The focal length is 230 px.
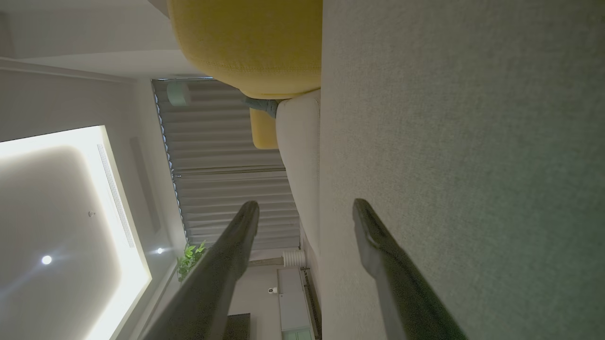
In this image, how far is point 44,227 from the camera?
205.3cm

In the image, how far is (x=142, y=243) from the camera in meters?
3.468

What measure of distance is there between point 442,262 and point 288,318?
2.899 metres

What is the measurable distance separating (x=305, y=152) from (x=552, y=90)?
670 millimetres

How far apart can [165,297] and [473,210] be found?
4.301 metres

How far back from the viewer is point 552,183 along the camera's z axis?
0.084 metres

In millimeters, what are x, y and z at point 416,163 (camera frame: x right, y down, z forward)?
(74, -17, 152)

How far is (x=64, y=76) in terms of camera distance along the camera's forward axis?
215.9 centimetres

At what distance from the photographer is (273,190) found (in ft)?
13.675

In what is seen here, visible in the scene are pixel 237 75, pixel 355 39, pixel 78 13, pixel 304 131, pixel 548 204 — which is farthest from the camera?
pixel 78 13

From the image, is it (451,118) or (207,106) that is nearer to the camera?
(451,118)

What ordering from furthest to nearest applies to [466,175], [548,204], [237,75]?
[237,75]
[466,175]
[548,204]

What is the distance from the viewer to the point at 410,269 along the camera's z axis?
71 millimetres

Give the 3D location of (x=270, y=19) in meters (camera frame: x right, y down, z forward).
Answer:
(-0.067, -0.351, 0.474)

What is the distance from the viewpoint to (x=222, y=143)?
12.453 ft

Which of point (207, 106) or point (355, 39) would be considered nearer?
point (355, 39)

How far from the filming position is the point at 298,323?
2583mm

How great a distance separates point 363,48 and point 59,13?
92.17 inches

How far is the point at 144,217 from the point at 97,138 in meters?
1.354

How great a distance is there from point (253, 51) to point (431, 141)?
1.594 ft

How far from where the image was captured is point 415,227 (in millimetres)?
157

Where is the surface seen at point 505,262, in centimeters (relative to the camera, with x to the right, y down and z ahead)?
(9.3, 3.4, 10.4)

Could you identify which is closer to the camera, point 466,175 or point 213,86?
point 466,175
